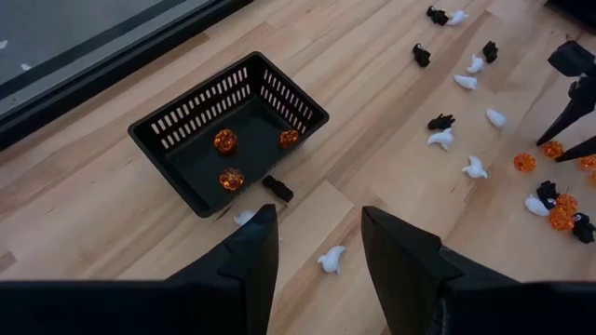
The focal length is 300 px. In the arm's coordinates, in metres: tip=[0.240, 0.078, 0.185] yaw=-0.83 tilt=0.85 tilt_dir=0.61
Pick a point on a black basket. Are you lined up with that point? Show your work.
Black basket: pixel (249, 100)
Going straight down, the gripper lands at: (280, 287)
Gap right in the picture: about -0.045 m
Gap up in the picture: about 0.205 m
Picture right, in the arm's axes = (cos(yaw), sin(yaw)) = (cos(-0.83), sin(-0.83)) = (0.675, -0.738)
Picture up, in the arm's axes = (-sin(yaw), cos(yaw)) = (0.738, 0.675)
Move = gap right * picture right + gap up * picture up = -0.045 * (0.675, -0.738) + 0.205 * (0.738, 0.675) = (0.121, 0.172) m
New position = tip + move = (0.240, 0.078) + (0.121, 0.172) = (0.361, 0.250) m
Distance to move = sqrt(0.121^2 + 0.172^2) = 0.210 m
Lined up (within 0.02 m)? 0.210 >= 0.02, so no
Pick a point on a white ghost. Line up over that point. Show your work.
White ghost: pixel (328, 261)
Going straight down, the gripper lands at: (280, 287)
Gap right in the picture: about 0.044 m
Gap up in the picture: about 0.024 m
Picture right, in the arm's axes = (cos(yaw), sin(yaw)) = (cos(-0.83), sin(-0.83)) = (0.675, -0.738)
Picture up, in the arm's axes = (-sin(yaw), cos(yaw)) = (0.738, 0.675)
Move = gap right * picture right + gap up * picture up = 0.044 * (0.675, -0.738) + 0.024 * (0.738, 0.675) = (0.047, -0.016) m
New position = tip + move = (0.240, 0.078) + (0.047, -0.016) = (0.287, 0.062) m
Distance to move = sqrt(0.047^2 + (-0.016)^2) = 0.050 m
Lined up before the move (within 0.02 m)? 0.050 >= 0.02, so no
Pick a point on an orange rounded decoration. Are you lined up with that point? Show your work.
Orange rounded decoration: pixel (524, 162)
Going straight down, the gripper lands at: (280, 287)
Gap right in the picture: about 0.295 m
Gap up in the picture: about 0.146 m
Picture right, in the arm's axes = (cos(yaw), sin(yaw)) = (cos(-0.83), sin(-0.83)) = (0.675, -0.738)
Picture up, in the arm's axes = (-sin(yaw), cos(yaw)) = (0.738, 0.675)
Move = gap right * picture right + gap up * picture up = 0.295 * (0.675, -0.738) + 0.146 * (0.738, 0.675) = (0.307, -0.119) m
New position = tip + move = (0.240, 0.078) + (0.307, -0.119) = (0.547, -0.041) m
Distance to move = sqrt(0.307^2 + (-0.119)^2) = 0.329 m
Lined up (within 0.02 m)? 0.329 >= 0.02, so no
